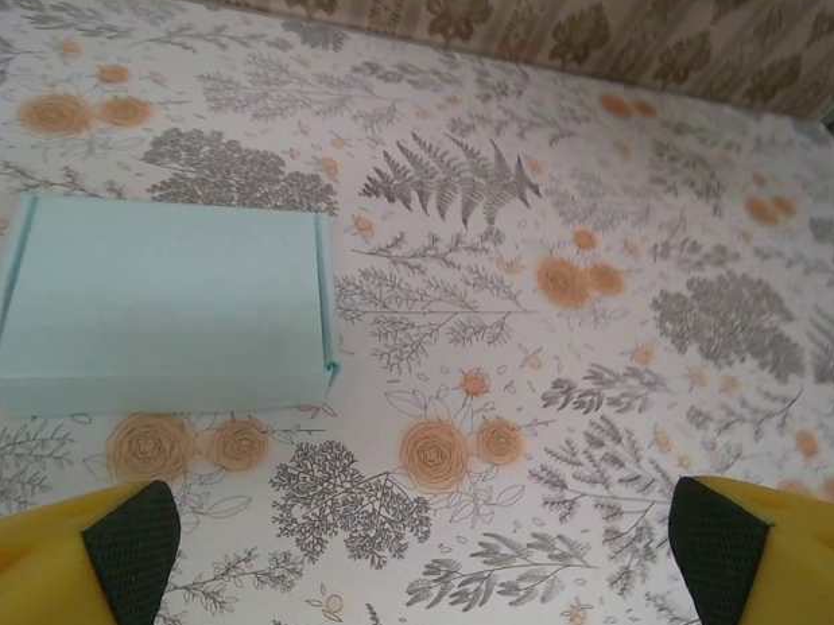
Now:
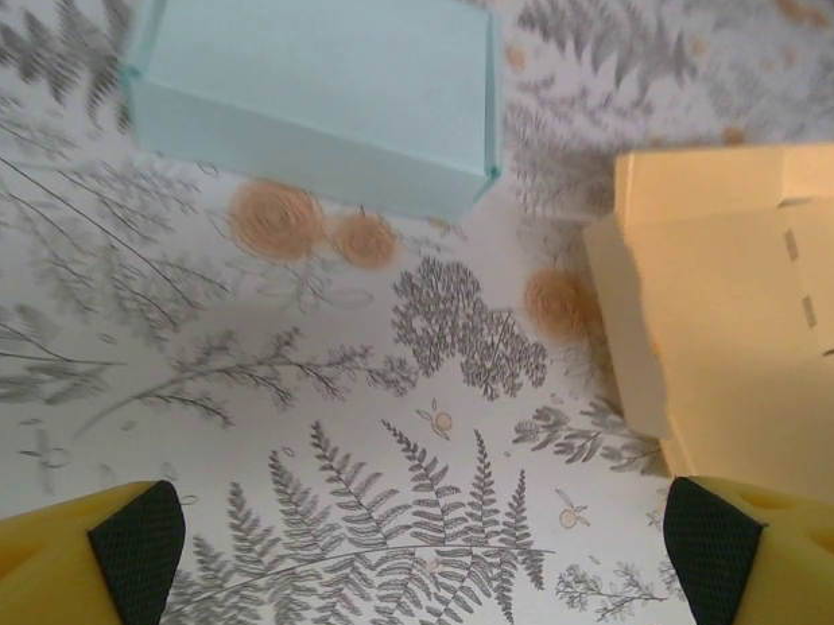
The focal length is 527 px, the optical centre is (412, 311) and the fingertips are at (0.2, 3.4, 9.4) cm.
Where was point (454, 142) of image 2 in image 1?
[294, 350]
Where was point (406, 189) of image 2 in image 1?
[264, 393]
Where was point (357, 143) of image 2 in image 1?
[203, 376]
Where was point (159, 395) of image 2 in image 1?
out of view
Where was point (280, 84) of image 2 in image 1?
[124, 343]
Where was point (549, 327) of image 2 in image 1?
[429, 477]
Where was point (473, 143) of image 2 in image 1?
[312, 346]
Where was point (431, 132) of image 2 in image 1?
[271, 346]
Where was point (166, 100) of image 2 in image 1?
[20, 385]
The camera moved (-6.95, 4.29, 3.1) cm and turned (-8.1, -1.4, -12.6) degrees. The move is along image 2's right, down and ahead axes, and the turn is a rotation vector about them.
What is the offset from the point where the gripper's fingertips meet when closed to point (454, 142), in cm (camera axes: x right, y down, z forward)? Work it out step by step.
Same point in image 1: (294, 350)
Lens distortion: small
Without the rotation = (294, 350) rotated by (8.1, 1.4, 12.6) degrees = (310, 251)
Parallax in x = 310 − 454 = -144 px
Pixels from centre = 310 − 412 = -102 px
Depth = (focal length × move right − pixels from centre × move ahead) / parallax = (527 × (-6.95) − (-102) × 3.1) / (-144) = (-3662.65 − (-316.2)) / (-144) = -3346.45 / (-144) = 23.2 cm
Right of the camera = (x − centre x) × depth / focal length = (454 − 412) × 23.2 / 527 = 1.8 cm
Down from the camera = (y − centre y) × depth / focal length = (142 − 311) × 23.2 / 527 = -7.4 cm
Offset = (right, down, depth) − fingertips = (1.8, -7.4, 23.2) − (0.2, 3.4, 9.4) = (1.6, -10.8, 13.8) cm
Is that point where the fingertips would close? no
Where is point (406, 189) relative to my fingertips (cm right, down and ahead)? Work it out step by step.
Same point in image 1: (264, 393)
Lens distortion: small
Without the rotation = (264, 393) rotated by (8.1, 1.4, 12.6) degrees = (273, 286)
Parallax in x = 273 − 406 = -133 px
Pixels from centre = 273 − 412 = -139 px
Depth = (focal length × move right − pixels from centre × move ahead) / parallax = (527 × (-6.95) − (-139) × 3.1) / (-133) = (-3662.65 − (-430.9)) / (-133) = -3231.75 / (-133) = 24.3 cm
Right of the camera = (x − centre x) × depth / focal length = (406 − 412) × 24.3 / 527 = -0.3 cm
Down from the camera = (y − centre y) × depth / focal length = (189 − 311) × 24.3 / 527 = -5.6 cm
Offset = (right, down, depth) − fingertips = (-0.3, -5.6, 24.3) − (0.2, 3.4, 9.4) = (-0.5, -9.0, 14.9) cm
Is that point where the fingertips would close? no
